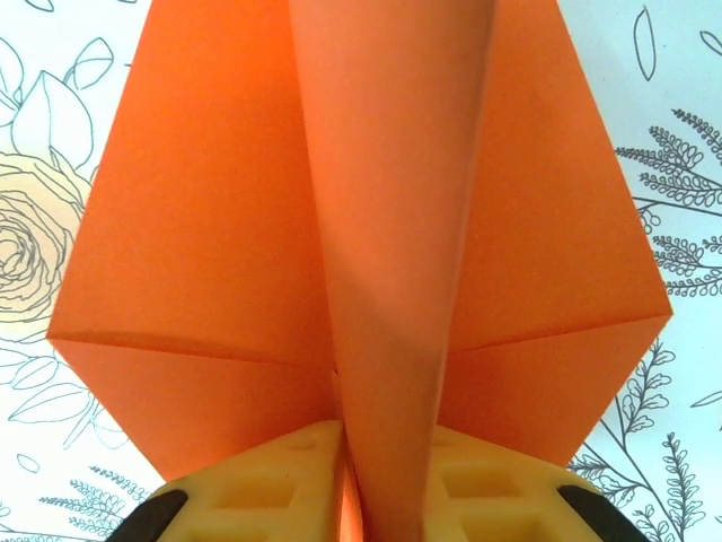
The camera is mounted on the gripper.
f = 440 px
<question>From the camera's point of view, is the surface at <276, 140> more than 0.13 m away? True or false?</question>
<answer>false</answer>
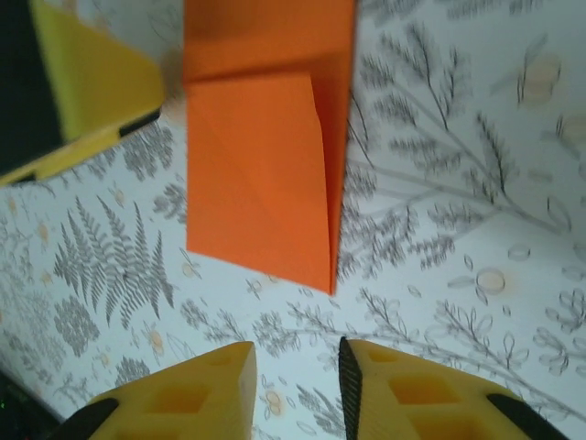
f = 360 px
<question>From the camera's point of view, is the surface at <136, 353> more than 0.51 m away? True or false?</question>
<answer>false</answer>
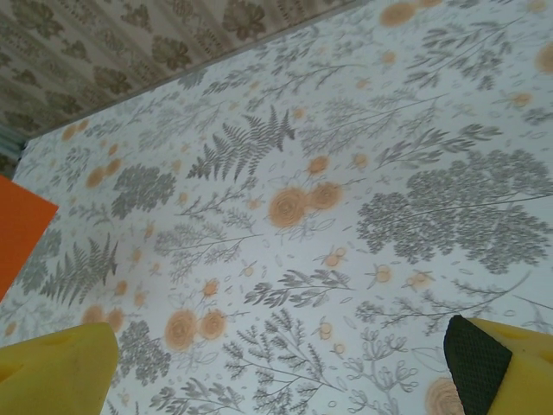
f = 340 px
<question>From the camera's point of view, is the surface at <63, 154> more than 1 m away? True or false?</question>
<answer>false</answer>
